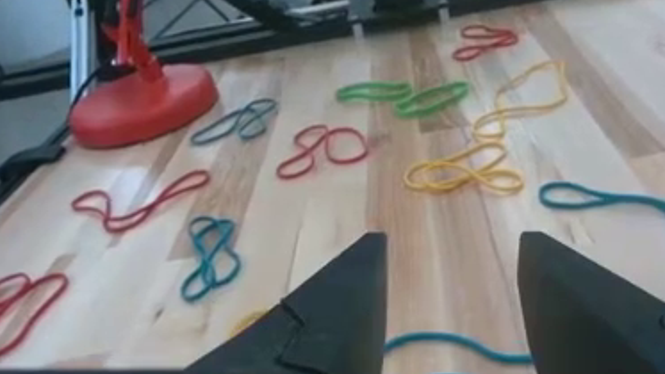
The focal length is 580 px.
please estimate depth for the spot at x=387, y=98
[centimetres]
approximately 53.3 centimetres
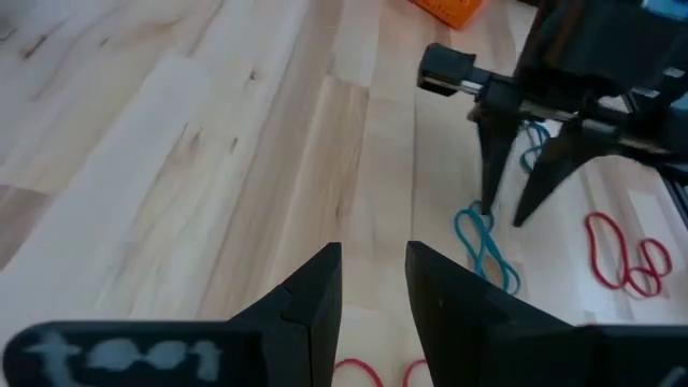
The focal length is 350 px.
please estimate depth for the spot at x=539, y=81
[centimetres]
approximately 21.6 centimetres
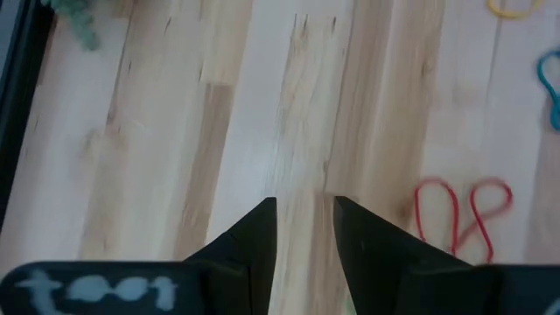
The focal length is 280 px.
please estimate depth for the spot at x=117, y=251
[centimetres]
approximately 27.6 centimetres
